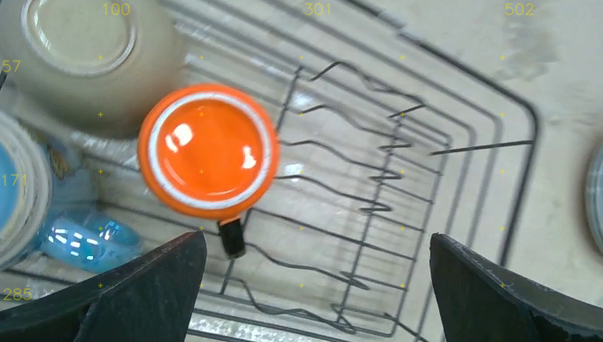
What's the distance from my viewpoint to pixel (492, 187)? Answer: 42.6 centimeters
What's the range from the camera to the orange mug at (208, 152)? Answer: 23.6 centimeters
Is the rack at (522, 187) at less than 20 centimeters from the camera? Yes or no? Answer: no
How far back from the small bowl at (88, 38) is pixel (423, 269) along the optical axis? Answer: 15.9 centimeters
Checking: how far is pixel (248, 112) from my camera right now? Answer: 24.1 centimeters
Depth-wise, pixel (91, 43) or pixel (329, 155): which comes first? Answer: pixel (91, 43)
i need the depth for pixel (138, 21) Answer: 25.3 centimeters
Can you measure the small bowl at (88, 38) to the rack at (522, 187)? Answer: 44.8 centimeters
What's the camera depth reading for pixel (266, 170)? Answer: 24.3 centimeters
